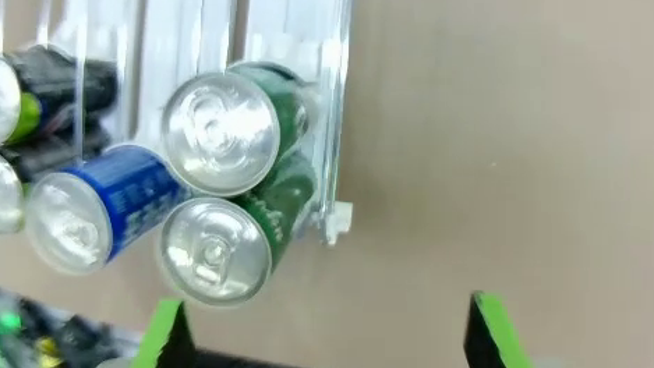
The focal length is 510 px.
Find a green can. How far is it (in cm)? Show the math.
Location: (230, 123)
Edges: (192, 78), (275, 161)
Size in the image = √((275 - 192)² + (161 - 78)²) = 117 px
Real size ≈ 4.8 cm
Depth = focal length × real size / size in the image = 510 × 4.8 / 117 = 20.9 cm
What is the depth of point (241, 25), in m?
0.329
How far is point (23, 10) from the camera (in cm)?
35.0
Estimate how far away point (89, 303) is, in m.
0.388
